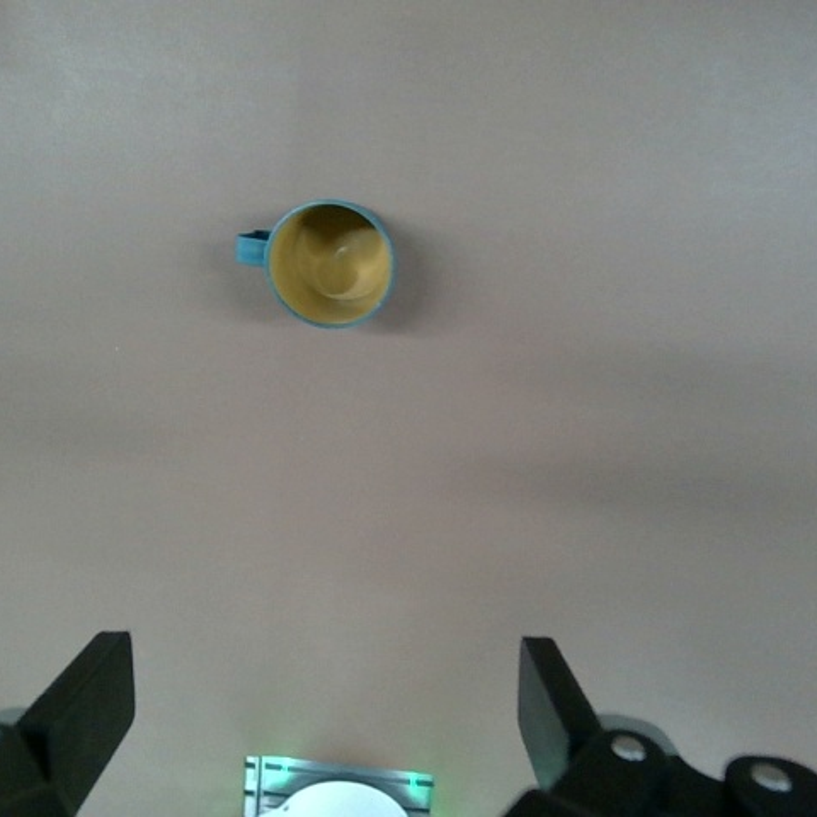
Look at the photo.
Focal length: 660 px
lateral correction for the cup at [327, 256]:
Left by 0.023 metres.
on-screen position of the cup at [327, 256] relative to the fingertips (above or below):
Above.
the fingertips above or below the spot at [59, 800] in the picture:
Above.
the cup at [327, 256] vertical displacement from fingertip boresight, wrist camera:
Up by 0.139 metres.
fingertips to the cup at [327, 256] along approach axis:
0.365 metres.
